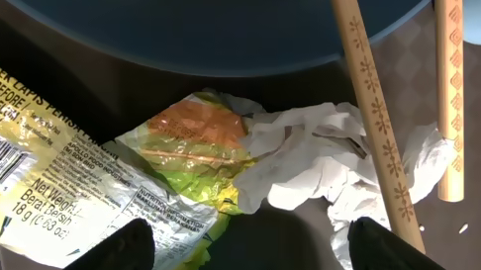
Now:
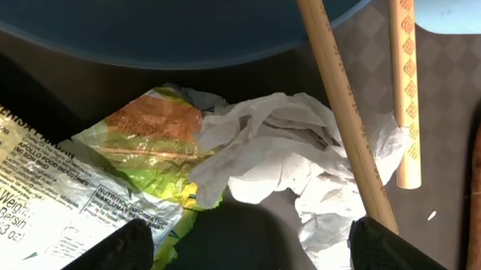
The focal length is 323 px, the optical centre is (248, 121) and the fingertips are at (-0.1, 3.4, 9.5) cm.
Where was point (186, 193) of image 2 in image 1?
[222, 197]
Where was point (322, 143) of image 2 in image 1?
[359, 152]
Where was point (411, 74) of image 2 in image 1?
[457, 87]
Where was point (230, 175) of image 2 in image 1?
[273, 182]
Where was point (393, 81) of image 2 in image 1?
[438, 93]
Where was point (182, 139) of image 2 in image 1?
[219, 144]
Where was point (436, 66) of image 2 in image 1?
[473, 77]
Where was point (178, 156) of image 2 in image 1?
[215, 160]
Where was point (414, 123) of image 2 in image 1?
[458, 135]
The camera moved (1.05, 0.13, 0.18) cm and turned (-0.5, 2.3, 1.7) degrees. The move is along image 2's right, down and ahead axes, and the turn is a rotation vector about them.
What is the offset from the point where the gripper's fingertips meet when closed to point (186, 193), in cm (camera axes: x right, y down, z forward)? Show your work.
In image 1: (222, 197)
Lens distortion: small
With the camera's turn undone = (222, 197) rotated by (0.5, -2.3, -1.7) degrees = (211, 195)
Shift in x = 211 − 186 = 25 px
Pixels from centre = 211 − 248 = -37 px
Depth = (focal length × move right − pixels from centre × move ahead) / shift = (323 × 1.05 − (-37) × 0.18) / 25 = (339.15 − (-6.66)) / 25 = 345.81 / 25 = 13.8 cm
Right of the camera = (x − centre x) × depth / focal length = (186 − 248) × 13.8 / 323 = -2.6 cm
Down from the camera = (y − centre y) × depth / focal length = (193 − 121) × 13.8 / 323 = 3.1 cm
Offset = (right, down, depth) − fingertips = (-2.6, 3.1, 13.8) − (-0.1, 3.4, 9.5) = (-2.5, -0.3, 4.3) cm
Would closing now pinch that exact spot? no
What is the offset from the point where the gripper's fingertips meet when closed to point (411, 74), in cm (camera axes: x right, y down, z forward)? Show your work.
In image 1: (457, 87)
Lens distortion: small
With the camera's turn undone = (457, 87) rotated by (0.5, -2.3, -1.7) degrees = (438, 79)
Shift in x = 438 − 411 = 27 px
Pixels from centre = 438 − 248 = 190 px
Depth = (focal length × move right − pixels from centre × move ahead) / shift = (323 × 1.05 − 190 × 0.18) / 27 = (339.15 − 34.2) / 27 = 304.95 / 27 = 11.3 cm
Right of the camera = (x − centre x) × depth / focal length = (411 − 248) × 11.3 / 323 = 5.7 cm
Down from the camera = (y − centre y) × depth / focal length = (74 − 121) × 11.3 / 323 = -1.6 cm
Offset = (right, down, depth) − fingertips = (5.7, -1.6, 11.3) − (-0.1, 3.4, 9.5) = (5.8, -5.0, 1.8) cm
Would closing now pinch that exact spot? no
